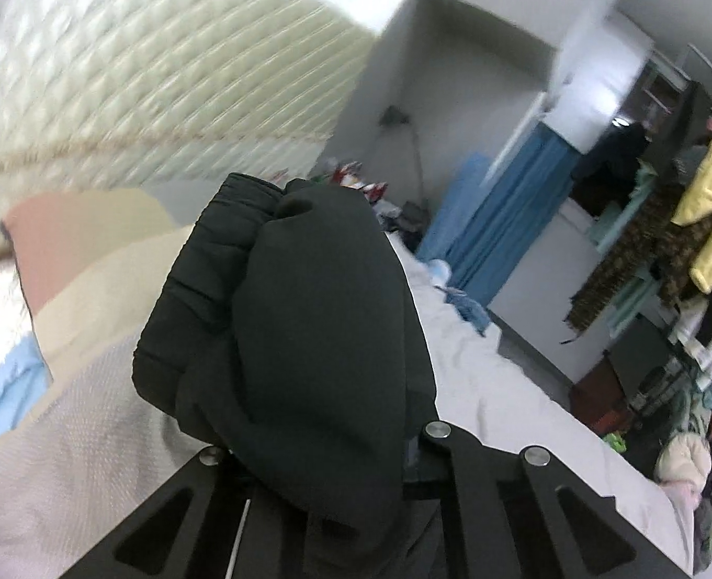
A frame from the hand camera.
Q1. quick q: the quilted cream headboard at pixel <145, 88> farther from cam than the spot at pixel <485, 142>? Yes or no?
A1. No.

Q2. Measure how much further back the spot at pixel <556, 385> is relative to the spot at pixel <163, 241>. Round it.
A2. 63 in.

Q3. Give me the depth of the spot at pixel <141, 456>. Round it.
A3. 9 in.

Q4. the depth at the spot at pixel <609, 69>? Round it.
A4. 44 in.

